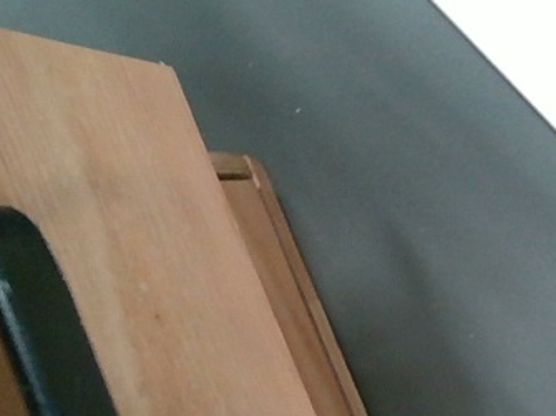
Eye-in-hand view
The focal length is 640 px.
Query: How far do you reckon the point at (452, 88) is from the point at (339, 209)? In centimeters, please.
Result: 10.1 centimeters.
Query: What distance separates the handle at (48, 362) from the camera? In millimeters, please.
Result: 118 millimeters.
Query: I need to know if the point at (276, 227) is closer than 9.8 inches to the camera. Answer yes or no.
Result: No.
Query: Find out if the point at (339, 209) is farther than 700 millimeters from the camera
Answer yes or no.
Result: No.
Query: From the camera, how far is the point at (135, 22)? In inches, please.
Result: 19.3 inches.
